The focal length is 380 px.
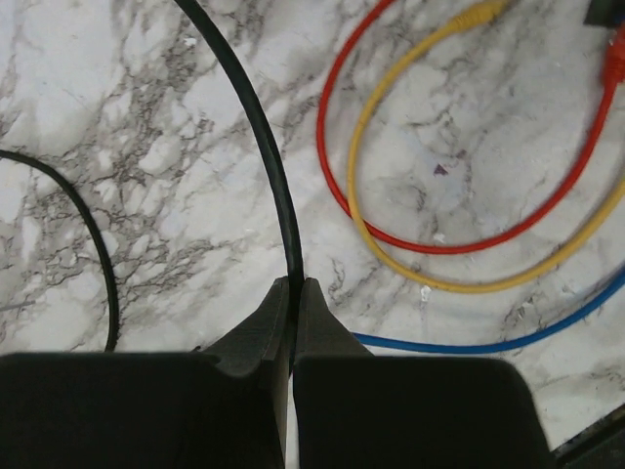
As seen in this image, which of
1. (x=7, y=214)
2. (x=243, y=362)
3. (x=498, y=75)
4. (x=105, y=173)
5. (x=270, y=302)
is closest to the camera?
(x=243, y=362)

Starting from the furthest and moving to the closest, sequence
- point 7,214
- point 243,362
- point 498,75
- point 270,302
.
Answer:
point 7,214
point 498,75
point 270,302
point 243,362

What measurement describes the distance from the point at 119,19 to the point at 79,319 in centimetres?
24.5

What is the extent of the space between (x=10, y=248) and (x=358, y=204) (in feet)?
1.00

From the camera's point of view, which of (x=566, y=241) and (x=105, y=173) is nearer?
(x=566, y=241)

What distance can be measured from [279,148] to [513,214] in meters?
0.17

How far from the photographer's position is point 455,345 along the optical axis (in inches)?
11.01

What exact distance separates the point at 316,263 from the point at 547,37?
20.7cm

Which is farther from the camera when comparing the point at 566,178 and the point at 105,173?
the point at 105,173

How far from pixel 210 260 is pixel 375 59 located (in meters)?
0.19

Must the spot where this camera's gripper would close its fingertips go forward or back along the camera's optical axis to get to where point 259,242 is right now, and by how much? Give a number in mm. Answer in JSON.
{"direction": "forward", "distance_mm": 141}

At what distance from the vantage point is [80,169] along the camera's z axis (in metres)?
0.30

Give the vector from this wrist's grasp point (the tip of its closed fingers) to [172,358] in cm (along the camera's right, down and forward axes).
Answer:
(-0.6, -0.8, -11.5)

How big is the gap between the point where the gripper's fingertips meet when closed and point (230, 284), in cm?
16.4

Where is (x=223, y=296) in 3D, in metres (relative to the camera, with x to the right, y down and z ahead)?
(-0.073, 0.045, 0.304)

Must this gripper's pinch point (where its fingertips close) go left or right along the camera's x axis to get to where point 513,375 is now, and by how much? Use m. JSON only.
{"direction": "right", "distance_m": 0.024}

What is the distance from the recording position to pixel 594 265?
0.25 meters

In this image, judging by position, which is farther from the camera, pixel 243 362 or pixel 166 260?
pixel 166 260

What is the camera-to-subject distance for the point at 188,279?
1.004 ft

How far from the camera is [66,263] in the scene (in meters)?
0.32

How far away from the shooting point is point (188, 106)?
27.8 cm

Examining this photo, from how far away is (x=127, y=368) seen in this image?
0.03m

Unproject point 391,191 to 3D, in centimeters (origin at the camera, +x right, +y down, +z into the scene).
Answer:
(5.2, -3.3, 26.6)

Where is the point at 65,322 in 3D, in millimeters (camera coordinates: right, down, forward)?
(-221, 74, 335)

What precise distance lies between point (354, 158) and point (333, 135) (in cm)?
2.7

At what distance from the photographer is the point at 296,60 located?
26.0cm

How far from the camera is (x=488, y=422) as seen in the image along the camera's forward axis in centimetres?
3.0
